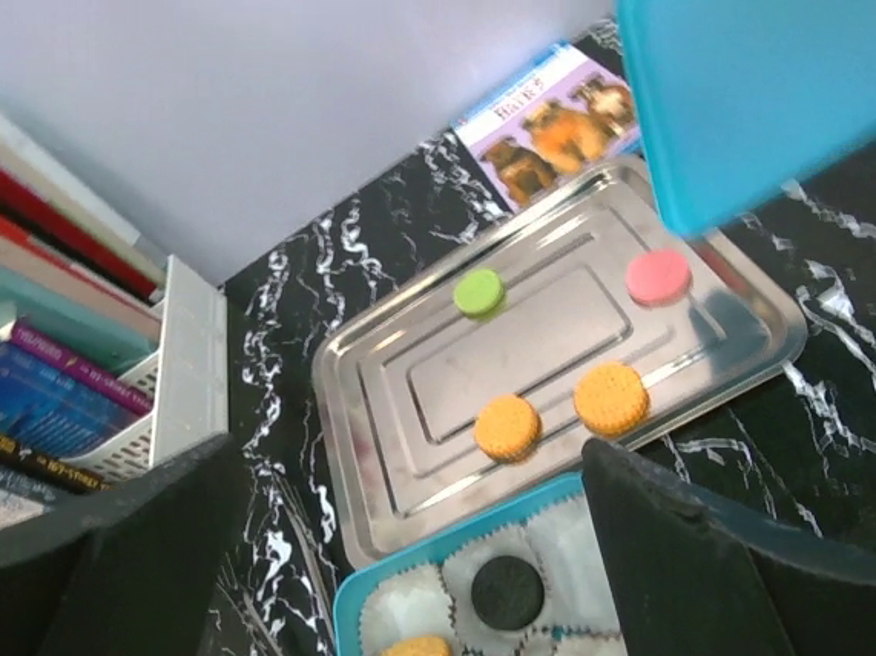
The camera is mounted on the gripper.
> From the camera's view, to which side is the black cookie near <508, 590> displaced from the gripper, right or left?
right
> A curtain drawn sideways across the camera's view hides the blue lid near <758, 91> sooner than the black cookie near <508, 590>. Was it drawn from the left or right?
right
> Which side of the frame, left or right, would you cut away to lose the blue lid near <758, 91> while keeping the orange cookie near <611, 399>?
right
